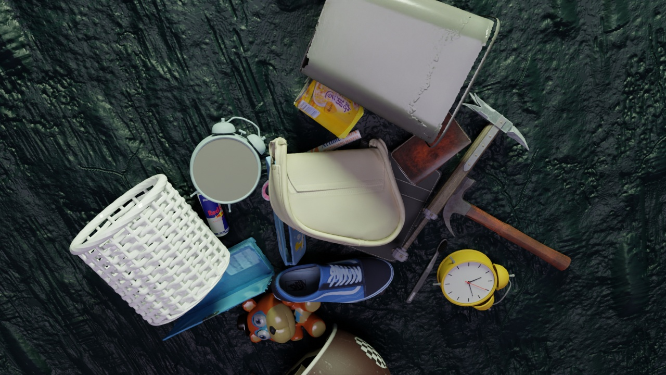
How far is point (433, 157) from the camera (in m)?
0.807
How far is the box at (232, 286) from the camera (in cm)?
91.5
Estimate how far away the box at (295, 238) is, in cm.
86.0
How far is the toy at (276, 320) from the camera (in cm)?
96.3
